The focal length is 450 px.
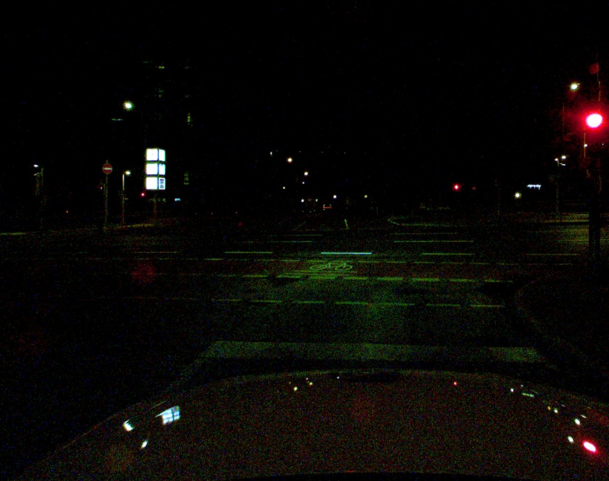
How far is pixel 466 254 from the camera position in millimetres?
12576

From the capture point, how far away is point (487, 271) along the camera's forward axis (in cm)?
968

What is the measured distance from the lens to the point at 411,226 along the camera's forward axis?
79.5 feet

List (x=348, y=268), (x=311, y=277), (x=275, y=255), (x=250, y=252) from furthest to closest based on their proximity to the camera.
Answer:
(x=250, y=252)
(x=275, y=255)
(x=348, y=268)
(x=311, y=277)

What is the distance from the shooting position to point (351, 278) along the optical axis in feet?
29.6

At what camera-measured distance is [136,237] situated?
906 inches

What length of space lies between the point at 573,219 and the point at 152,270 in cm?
2209

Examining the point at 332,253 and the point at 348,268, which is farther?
the point at 332,253

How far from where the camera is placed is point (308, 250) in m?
14.2

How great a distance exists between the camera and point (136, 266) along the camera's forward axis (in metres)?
11.5

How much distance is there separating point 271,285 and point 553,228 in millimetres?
16311

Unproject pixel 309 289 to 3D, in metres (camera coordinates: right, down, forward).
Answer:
(0.12, 0.84, 8.11)

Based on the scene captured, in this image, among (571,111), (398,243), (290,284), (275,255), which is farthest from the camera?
(571,111)

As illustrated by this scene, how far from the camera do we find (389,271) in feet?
32.1

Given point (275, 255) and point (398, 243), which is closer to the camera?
point (275, 255)

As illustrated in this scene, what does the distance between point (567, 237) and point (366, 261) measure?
9.58 metres

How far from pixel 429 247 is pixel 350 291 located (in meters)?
7.70

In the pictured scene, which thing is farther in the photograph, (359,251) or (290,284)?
(359,251)

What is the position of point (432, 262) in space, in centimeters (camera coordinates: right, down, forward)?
(318, 55, 1103)

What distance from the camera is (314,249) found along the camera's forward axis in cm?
1452

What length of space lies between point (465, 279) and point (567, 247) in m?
7.02

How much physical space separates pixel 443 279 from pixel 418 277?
19.8 inches

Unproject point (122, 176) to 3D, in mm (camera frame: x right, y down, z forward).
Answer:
(-26124, -9316, 69357)
